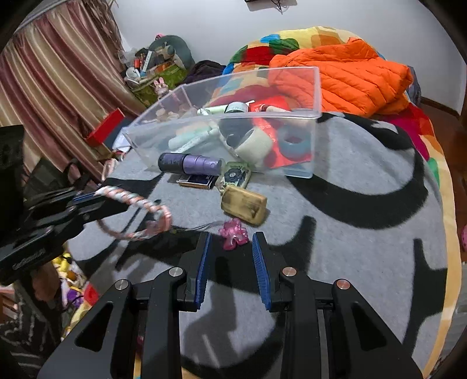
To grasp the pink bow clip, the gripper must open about 0.8 inches.
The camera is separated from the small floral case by 7.2 inches.
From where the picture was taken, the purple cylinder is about 7.7 inches away.
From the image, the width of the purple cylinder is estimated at 1.0 inches.
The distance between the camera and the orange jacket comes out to 12.4 inches.
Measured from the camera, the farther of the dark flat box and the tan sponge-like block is the dark flat box.
